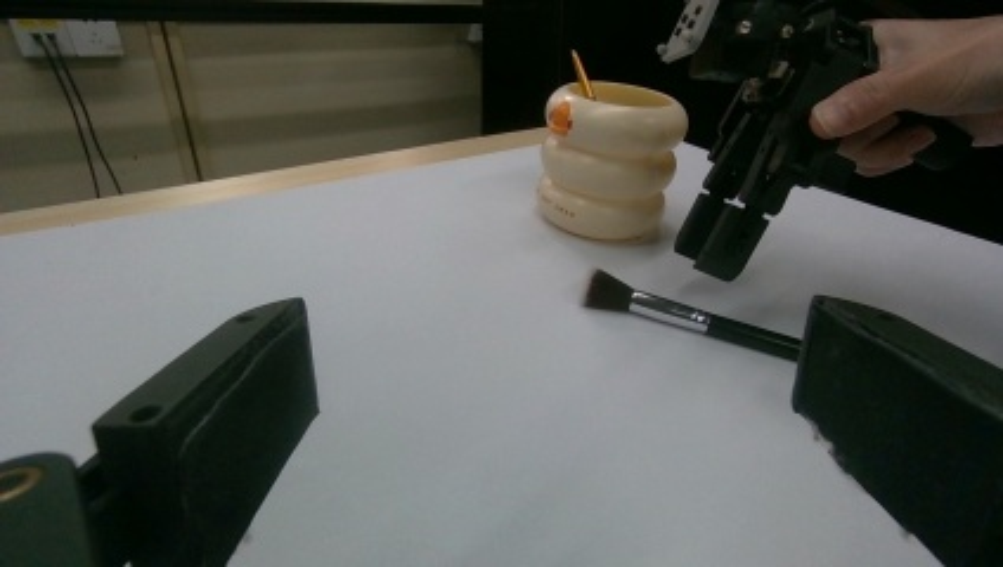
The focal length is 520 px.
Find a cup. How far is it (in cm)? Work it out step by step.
Position in the image: (613, 159)
Edge pixels: (546, 136), (674, 172)
Apparent size = sqrt((674 - 546)**2 + (172 - 136)**2) = 133 px
Physical size ~ 9.5 cm
Distance from the camera = focal length * physical size / apparent size = 520 * 9.5 / 133 = 37.1 cm
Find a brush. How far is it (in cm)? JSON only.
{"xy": [696, 320], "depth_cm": 29.5}
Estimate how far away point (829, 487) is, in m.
0.212
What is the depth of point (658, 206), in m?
0.387
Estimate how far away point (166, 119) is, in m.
1.283
